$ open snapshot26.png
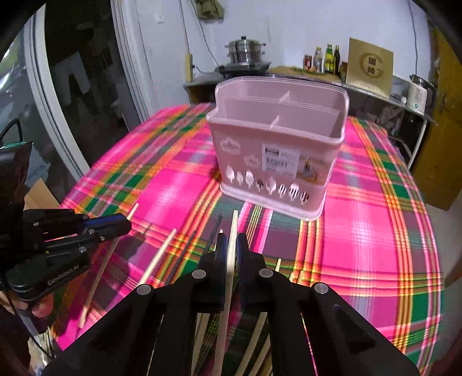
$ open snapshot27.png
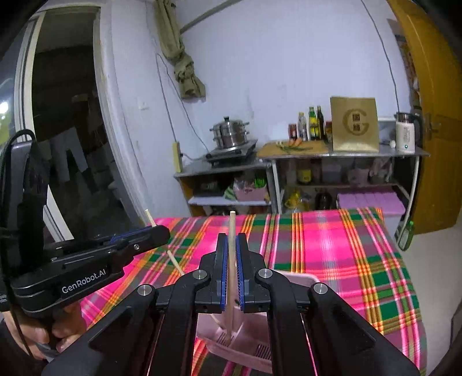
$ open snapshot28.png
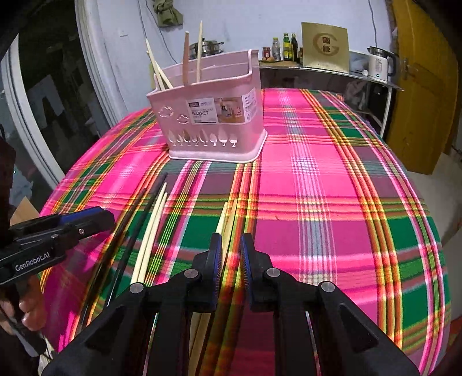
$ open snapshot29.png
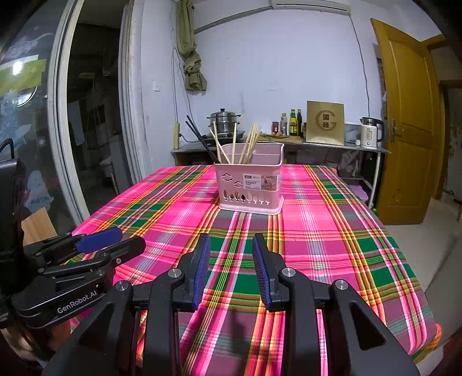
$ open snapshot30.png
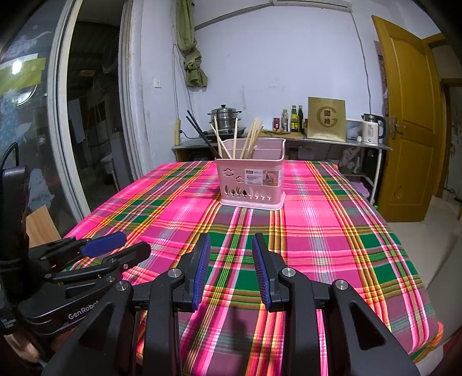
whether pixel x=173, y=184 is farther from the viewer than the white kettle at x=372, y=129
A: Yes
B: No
B: No

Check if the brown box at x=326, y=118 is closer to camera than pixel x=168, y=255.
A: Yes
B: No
B: No

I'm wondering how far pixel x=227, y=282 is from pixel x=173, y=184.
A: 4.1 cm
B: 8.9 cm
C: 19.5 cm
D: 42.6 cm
D: 42.6 cm

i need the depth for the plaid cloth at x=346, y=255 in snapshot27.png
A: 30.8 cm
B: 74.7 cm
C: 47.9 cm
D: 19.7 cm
A: 30.8 cm

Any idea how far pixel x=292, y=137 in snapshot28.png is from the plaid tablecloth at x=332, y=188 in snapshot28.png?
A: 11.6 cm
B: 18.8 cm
A: 11.6 cm

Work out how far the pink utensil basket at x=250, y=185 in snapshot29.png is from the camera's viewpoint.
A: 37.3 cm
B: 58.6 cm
A: 37.3 cm

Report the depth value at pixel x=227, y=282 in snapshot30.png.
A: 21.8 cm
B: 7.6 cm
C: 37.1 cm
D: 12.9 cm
A: 21.8 cm

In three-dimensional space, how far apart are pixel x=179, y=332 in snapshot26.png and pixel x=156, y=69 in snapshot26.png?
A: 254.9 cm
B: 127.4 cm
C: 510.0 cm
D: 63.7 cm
B: 127.4 cm

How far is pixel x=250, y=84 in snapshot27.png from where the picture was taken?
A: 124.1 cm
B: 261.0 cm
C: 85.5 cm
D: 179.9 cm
A: 124.1 cm

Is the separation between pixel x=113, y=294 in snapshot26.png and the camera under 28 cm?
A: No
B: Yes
B: Yes

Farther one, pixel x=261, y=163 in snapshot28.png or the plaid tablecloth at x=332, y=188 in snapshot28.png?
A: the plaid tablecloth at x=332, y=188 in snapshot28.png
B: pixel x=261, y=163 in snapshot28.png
B: pixel x=261, y=163 in snapshot28.png

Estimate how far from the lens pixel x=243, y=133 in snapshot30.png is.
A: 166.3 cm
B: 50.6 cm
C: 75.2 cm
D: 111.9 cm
A: 166.3 cm

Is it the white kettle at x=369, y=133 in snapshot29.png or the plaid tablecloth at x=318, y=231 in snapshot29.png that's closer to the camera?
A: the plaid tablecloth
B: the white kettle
A: the plaid tablecloth

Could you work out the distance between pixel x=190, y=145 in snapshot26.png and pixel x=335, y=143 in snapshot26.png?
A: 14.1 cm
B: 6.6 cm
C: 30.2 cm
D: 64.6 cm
C: 30.2 cm

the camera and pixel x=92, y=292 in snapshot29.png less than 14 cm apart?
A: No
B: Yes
B: Yes

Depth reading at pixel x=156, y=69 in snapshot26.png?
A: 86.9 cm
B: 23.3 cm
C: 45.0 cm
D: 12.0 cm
A: 86.9 cm

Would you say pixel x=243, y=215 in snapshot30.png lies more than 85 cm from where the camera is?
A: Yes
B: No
B: No

